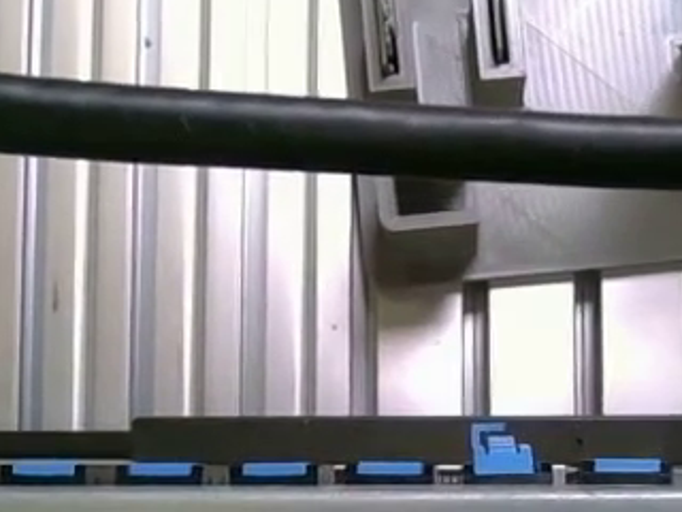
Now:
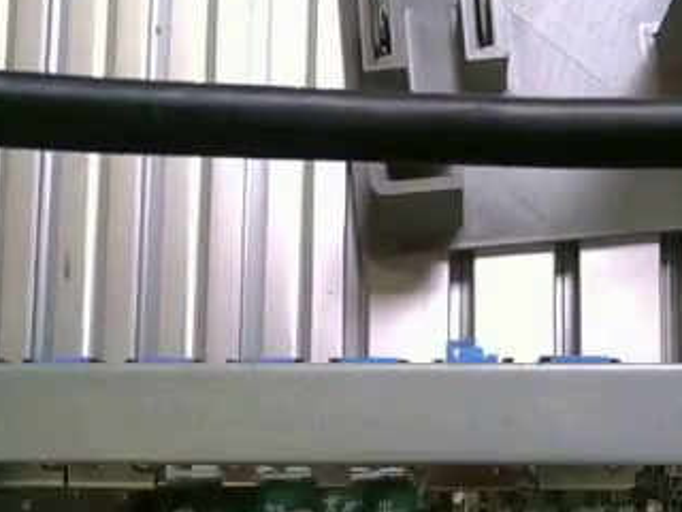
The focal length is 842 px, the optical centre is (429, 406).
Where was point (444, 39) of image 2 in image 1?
[455, 53]
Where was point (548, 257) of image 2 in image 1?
[568, 286]
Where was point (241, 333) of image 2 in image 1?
[242, 373]
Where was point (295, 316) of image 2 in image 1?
[298, 353]
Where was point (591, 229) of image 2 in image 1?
[615, 258]
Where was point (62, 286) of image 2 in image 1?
[51, 322]
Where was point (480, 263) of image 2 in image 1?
[495, 294]
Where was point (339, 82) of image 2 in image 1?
[343, 96]
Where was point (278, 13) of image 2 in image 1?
[276, 25]
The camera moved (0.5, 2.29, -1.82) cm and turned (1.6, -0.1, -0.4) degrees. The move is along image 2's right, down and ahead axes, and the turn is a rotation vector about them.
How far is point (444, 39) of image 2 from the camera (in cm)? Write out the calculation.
Same point in image 1: (455, 53)
Lens distortion: small
With the camera's turn undone = (455, 53) rotated by (-1.6, 0.1, 0.4) degrees = (459, 81)
Shift in y = 81 − 39 = 42 px
Pixels from centre = 81 − 406 = -325 px
Depth = (focal length × move down − pixels from centre × move ahead) / shift = (842 × 2.29 − (-325) × (-1.82)) / 42 = (1928.18 − 591.5) / 42 = 1336.68 / 42 = 31.8 cm
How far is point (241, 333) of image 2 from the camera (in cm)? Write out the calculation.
Same point in image 1: (242, 373)
Lens distortion: small
With the camera's turn undone = (242, 373) rotated by (-1.6, 0.1, 0.4) degrees = (244, 395)
Shift in y = 395 − 333 = 62 px
Pixels from centre = 395 − 406 = -11 px
Depth = (focal length × move down − pixels from centre × move ahead) / shift = (842 × 2.29 − (-11) × (-1.82)) / 62 = (1928.18 − 20.02) / 62 = 1908.16 / 62 = 30.8 cm
